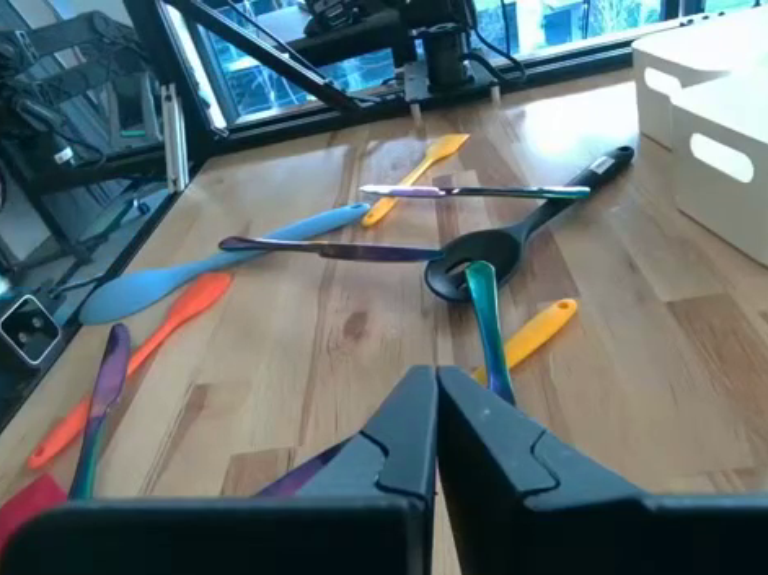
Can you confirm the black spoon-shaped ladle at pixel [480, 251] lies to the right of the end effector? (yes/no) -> yes
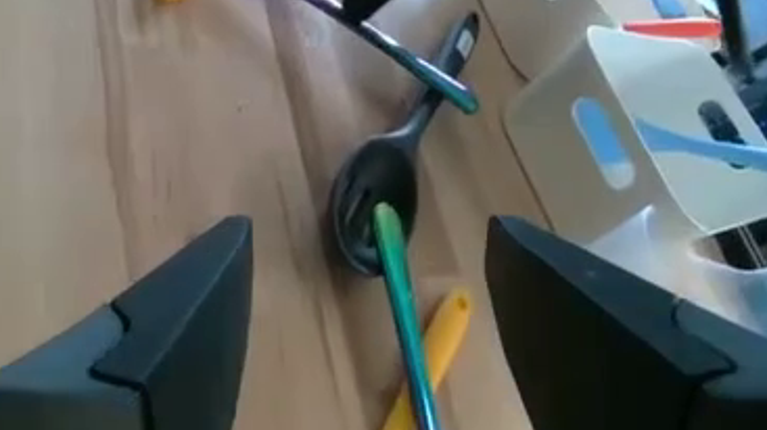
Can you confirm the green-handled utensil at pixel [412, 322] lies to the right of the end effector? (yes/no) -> yes
